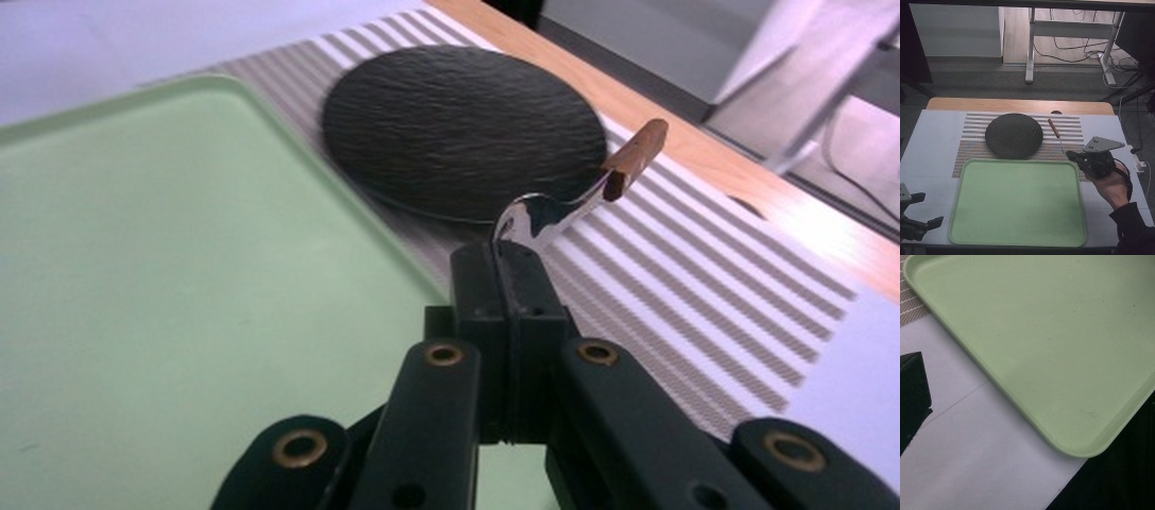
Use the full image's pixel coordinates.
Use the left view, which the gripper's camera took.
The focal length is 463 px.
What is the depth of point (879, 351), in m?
0.27
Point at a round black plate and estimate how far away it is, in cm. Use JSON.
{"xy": [463, 126], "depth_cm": 33.9}
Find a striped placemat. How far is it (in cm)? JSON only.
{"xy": [677, 286], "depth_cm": 28.0}
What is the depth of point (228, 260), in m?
0.26
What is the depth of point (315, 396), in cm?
21.4
